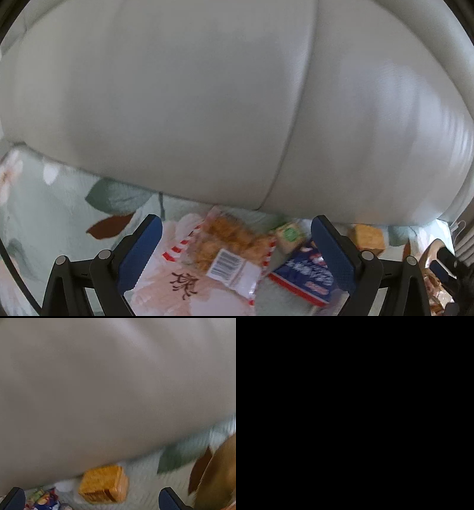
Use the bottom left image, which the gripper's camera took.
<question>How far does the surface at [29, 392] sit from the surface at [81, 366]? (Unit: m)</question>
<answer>0.088 m</answer>
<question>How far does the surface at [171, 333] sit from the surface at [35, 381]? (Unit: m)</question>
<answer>0.203 m</answer>
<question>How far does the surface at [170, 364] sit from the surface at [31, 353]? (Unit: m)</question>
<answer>0.192 m</answer>
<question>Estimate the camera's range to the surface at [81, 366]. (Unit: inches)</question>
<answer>8.1 in</answer>
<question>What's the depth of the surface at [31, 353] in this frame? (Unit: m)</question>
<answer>0.184 m</answer>
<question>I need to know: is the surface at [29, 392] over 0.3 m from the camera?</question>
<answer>Nope</answer>
